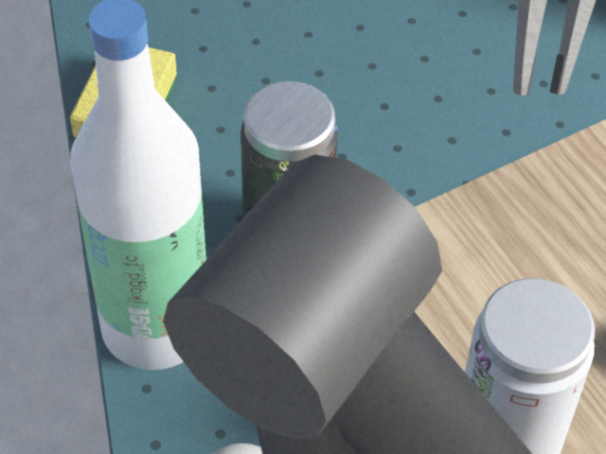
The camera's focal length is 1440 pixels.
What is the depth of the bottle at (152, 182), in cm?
85.9
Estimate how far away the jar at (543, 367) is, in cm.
82.1
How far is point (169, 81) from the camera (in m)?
1.116
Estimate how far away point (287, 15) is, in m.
1.183
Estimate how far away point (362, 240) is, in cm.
52.4
